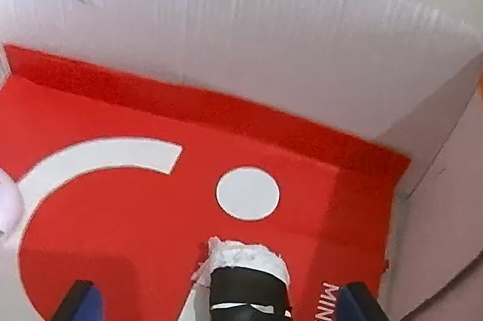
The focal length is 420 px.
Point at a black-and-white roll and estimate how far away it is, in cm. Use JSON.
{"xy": [248, 278], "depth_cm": 16.8}
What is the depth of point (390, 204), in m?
0.217
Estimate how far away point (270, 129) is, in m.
0.226
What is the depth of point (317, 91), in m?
0.199
